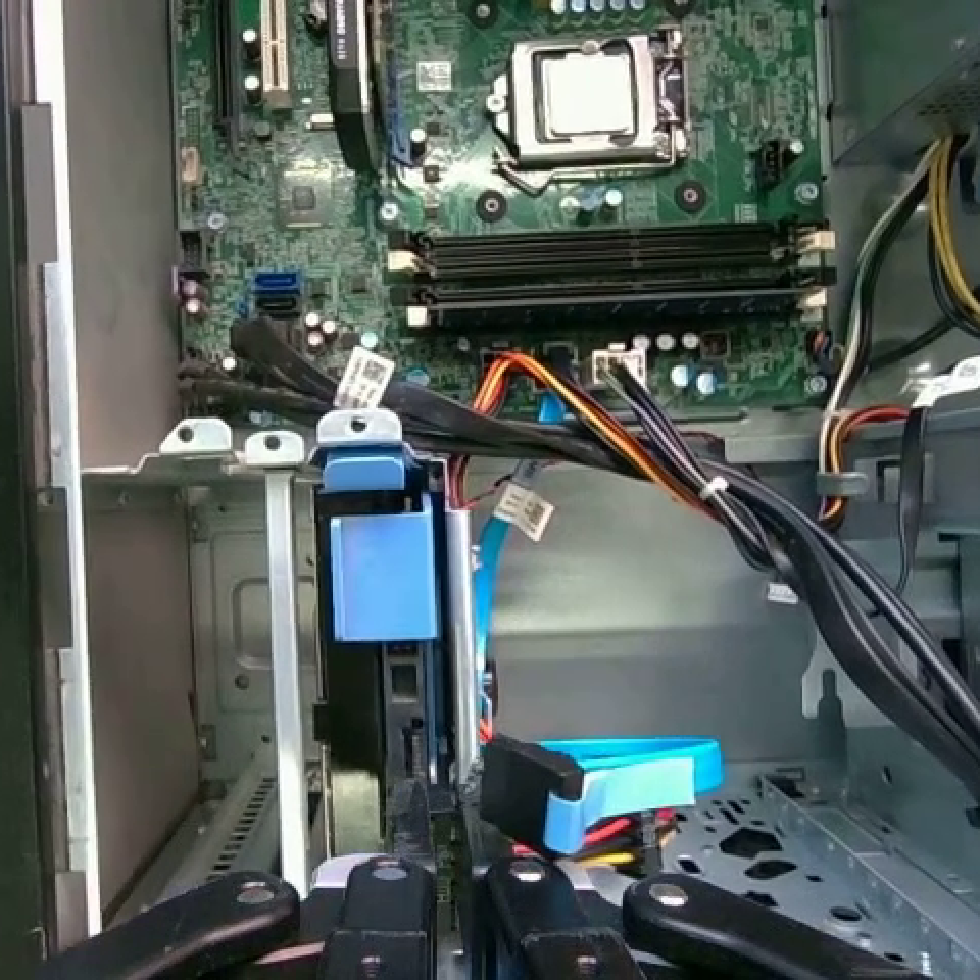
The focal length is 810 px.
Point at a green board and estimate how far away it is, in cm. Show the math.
Position in the image: (750, 50)
Opposite edges: (178, 199), (819, 199)
Apparent size = 819 − 178 = 641 px
True size ≈ 24.3 cm
Distance = focal length × true size ÷ apparent size = 810 × 24.3 ÷ 641 = 30.7 cm
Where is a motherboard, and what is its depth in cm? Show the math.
Position in the image: (437, 184)
Opposite edges: (178, 205), (823, 205)
Apparent size = 823 − 178 = 645 px
True size ≈ 24.4 cm
Distance = focal length × true size ÷ apparent size = 810 × 24.4 ÷ 645 = 30.6 cm
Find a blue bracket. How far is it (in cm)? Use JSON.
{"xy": [631, 774], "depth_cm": 12.7}
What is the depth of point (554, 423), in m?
0.258
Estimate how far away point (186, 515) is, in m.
0.323
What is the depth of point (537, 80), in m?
0.302
